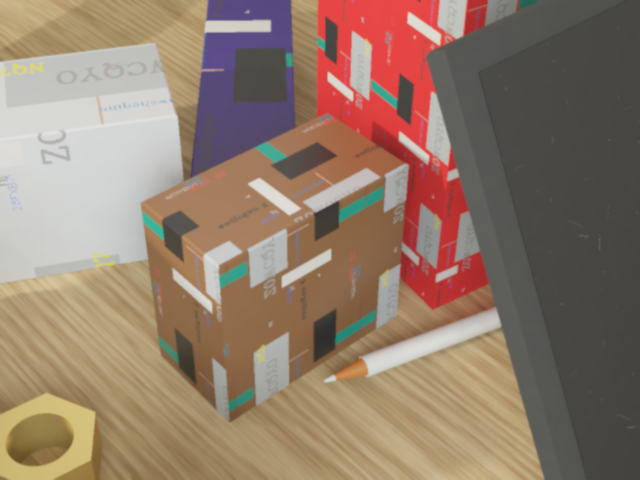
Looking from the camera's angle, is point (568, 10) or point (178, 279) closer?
point (568, 10)

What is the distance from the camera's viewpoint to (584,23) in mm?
290

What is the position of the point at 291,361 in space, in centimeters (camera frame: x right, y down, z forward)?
(-1.2, 4.9, 41.6)

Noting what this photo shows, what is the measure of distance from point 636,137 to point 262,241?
132 mm

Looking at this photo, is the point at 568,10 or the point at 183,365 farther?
the point at 183,365

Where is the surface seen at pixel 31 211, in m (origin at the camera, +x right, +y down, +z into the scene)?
(-0.126, -0.012, 0.448)

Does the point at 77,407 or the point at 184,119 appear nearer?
the point at 77,407

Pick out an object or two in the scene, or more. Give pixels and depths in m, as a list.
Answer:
- box [275,261]: 0.374 m

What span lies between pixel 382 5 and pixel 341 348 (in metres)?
0.143

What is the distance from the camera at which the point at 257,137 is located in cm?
49.1

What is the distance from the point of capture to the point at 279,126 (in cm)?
49.9

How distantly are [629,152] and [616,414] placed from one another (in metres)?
0.079

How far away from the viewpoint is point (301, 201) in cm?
38.2

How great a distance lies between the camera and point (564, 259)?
0.293 m

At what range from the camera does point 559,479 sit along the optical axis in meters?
0.301

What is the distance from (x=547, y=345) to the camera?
0.958 ft

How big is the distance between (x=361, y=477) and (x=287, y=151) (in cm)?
12.9

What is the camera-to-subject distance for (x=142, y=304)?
46.0 cm
